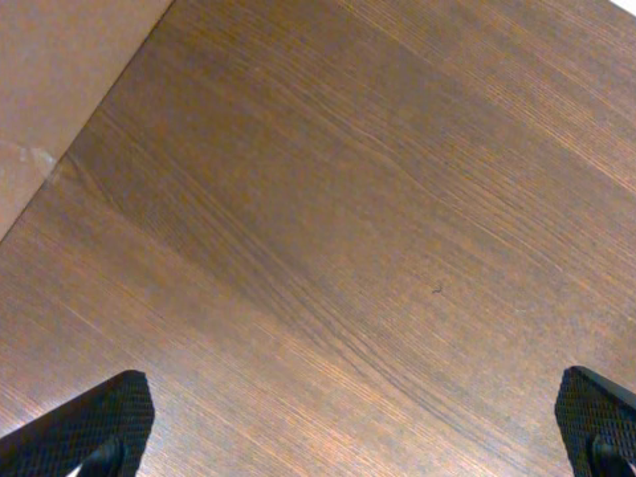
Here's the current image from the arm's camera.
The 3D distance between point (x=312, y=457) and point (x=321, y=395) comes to 2.1 inches.
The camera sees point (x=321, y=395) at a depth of 15.0 inches.
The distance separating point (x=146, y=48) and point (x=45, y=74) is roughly 3.9 inches.
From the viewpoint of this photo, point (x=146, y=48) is 16.8 inches away.
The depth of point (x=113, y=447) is 3.4 inches.
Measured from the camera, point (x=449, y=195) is 15.1 inches away.
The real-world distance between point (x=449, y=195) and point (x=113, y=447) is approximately 13.7 inches.
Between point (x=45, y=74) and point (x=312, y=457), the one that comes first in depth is point (x=312, y=457).
